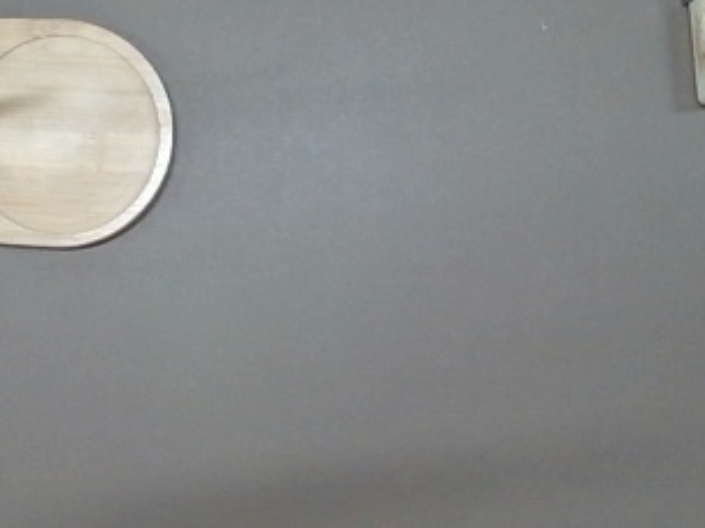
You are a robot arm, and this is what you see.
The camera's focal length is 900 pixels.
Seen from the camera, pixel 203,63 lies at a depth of 548 mm.
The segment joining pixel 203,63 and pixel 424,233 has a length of 168 mm.
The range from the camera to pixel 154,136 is 535 mm.
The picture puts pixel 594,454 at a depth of 561 mm.
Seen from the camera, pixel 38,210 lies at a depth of 530 mm.
